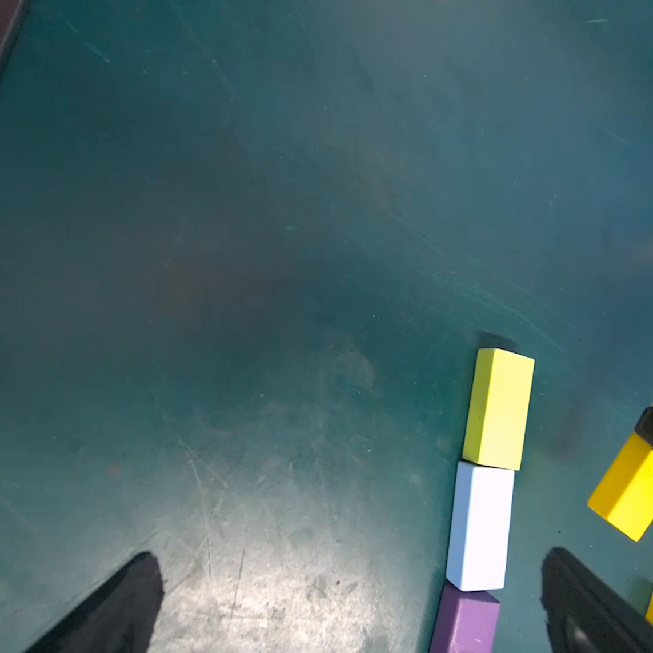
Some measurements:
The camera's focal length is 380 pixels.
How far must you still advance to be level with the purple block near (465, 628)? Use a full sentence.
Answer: The gripper's remaining advance to be level with the purple block near (465, 628) is 5 cm.
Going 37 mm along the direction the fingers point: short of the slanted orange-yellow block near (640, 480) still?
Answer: Yes.
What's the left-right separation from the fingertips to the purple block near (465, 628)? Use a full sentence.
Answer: The left-right offset of the purple block near (465, 628) with respect to the end effector is 6 cm to the right.
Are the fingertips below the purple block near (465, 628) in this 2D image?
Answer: No.
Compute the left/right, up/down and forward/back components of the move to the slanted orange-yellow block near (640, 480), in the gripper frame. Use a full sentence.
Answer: Measured from the fingertips in the gripper's own frame, the slanted orange-yellow block near (640, 480) lies 14 cm to the right, 6 cm down and 7 cm forward.
